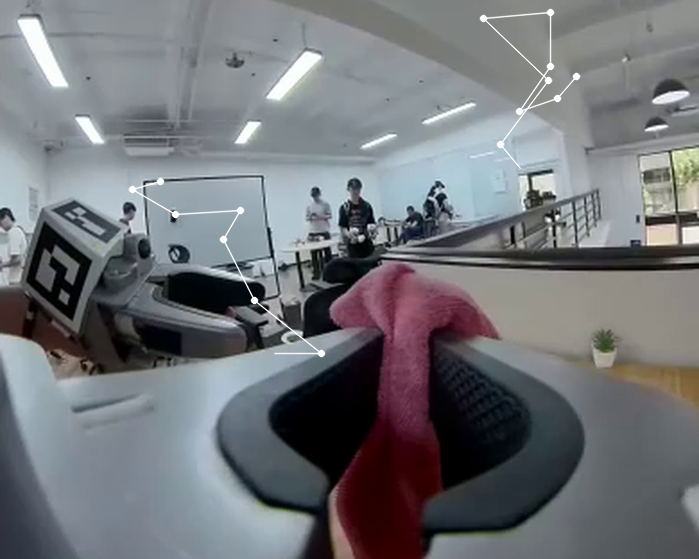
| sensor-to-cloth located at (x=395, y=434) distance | 0.11 m |
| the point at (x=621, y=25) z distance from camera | 1.39 m |
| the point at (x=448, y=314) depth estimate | 0.10 m |
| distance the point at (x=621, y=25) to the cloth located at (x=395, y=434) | 5.09 m |
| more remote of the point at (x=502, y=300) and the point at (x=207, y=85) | The point at (x=207, y=85) |
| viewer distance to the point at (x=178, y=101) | 3.72 m |
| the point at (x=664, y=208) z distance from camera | 3.15 m |
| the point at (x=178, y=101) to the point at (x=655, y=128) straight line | 8.96 m |
